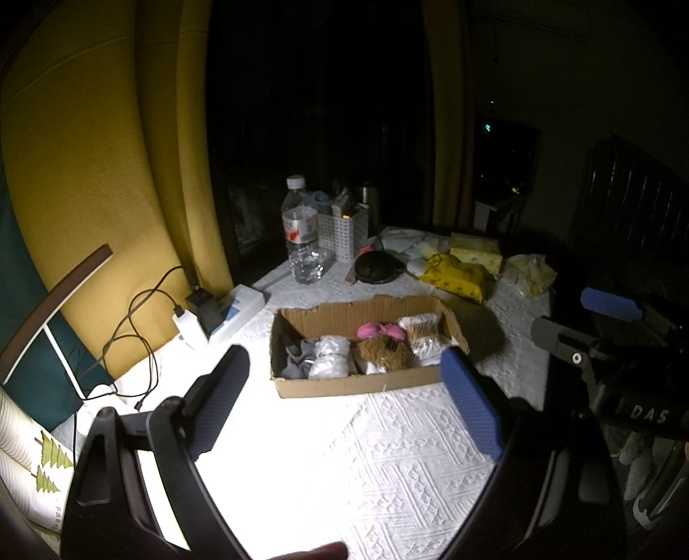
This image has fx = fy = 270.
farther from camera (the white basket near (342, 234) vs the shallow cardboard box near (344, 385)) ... white basket
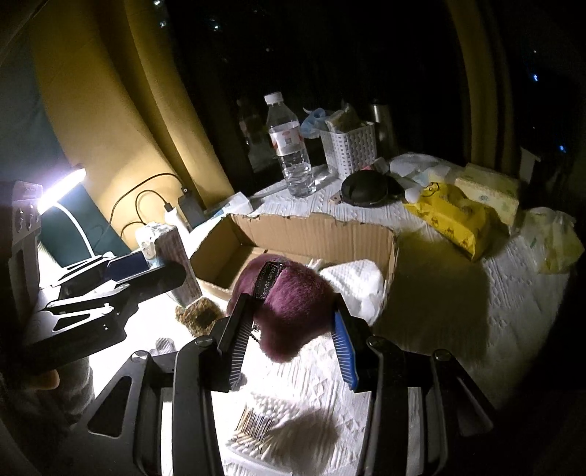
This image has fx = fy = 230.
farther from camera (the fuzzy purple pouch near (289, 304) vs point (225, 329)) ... fuzzy purple pouch near (289, 304)
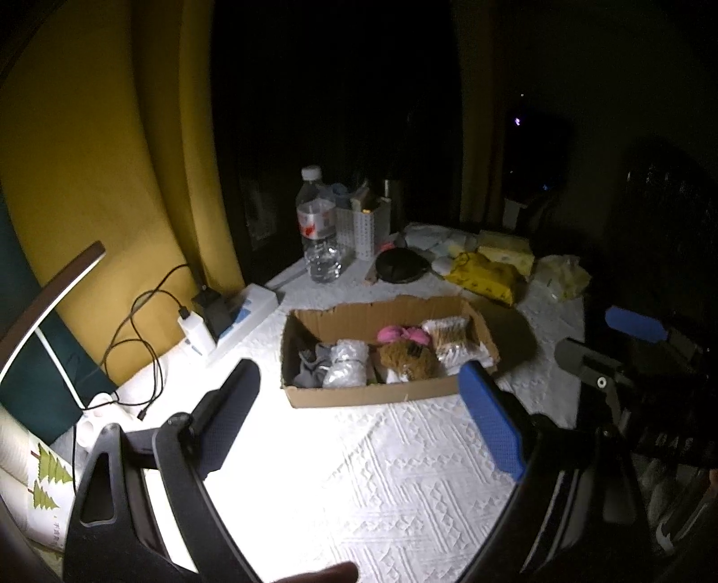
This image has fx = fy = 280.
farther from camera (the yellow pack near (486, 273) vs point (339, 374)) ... yellow pack near (486, 273)
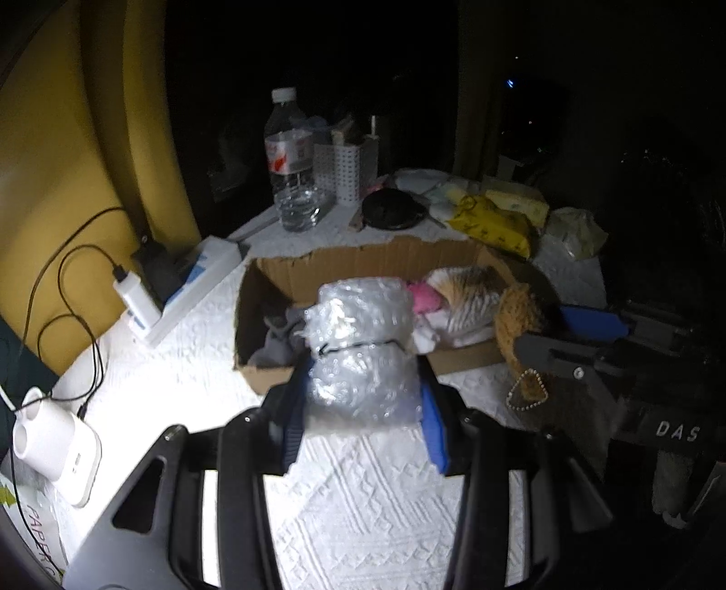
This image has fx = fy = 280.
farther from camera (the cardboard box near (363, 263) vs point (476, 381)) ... cardboard box near (363, 263)
